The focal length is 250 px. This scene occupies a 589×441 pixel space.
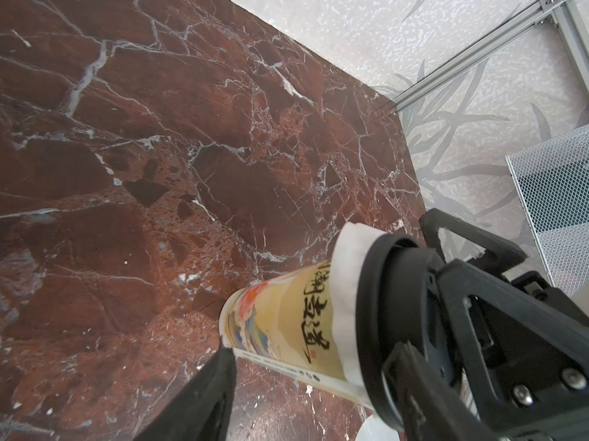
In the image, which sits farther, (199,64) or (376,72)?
(376,72)

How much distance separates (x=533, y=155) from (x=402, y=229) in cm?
28.6

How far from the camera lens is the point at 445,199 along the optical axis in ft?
2.224

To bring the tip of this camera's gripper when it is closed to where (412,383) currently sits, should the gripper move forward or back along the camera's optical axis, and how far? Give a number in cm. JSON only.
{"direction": "back", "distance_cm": 1.9}

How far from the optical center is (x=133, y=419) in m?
0.183

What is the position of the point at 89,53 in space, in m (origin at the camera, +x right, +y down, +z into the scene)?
(-0.173, -0.133, 0.225)

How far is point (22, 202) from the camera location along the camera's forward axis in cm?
17.8

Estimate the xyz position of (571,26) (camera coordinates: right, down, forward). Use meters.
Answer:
(0.571, -0.375, 0.460)

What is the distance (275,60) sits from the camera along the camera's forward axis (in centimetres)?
38.8

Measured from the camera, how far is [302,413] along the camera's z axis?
0.866ft

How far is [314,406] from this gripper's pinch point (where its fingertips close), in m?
0.232

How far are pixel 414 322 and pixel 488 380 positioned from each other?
2.32 inches

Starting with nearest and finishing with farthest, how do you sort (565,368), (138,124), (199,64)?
(565,368), (138,124), (199,64)

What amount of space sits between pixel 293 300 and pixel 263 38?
390 mm

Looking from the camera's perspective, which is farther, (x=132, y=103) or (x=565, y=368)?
(x=132, y=103)

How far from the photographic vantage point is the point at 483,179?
0.607 meters

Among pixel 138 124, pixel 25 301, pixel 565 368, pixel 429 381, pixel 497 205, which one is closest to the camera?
pixel 429 381

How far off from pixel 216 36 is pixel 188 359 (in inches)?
13.57

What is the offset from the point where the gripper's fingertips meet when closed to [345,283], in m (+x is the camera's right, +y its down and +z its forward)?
(0.015, -0.023, 0.017)

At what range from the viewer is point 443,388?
6.7cm

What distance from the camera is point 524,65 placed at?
0.535m

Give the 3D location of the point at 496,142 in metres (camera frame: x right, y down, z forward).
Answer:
(0.511, -0.184, 0.585)

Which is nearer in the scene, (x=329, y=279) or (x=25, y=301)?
(x=329, y=279)

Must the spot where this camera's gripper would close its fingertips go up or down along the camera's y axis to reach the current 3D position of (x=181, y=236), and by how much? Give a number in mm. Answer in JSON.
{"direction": "up", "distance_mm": 36}

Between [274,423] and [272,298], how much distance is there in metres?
0.159

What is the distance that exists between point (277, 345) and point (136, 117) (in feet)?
0.732

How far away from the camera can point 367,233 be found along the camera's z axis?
0.407ft
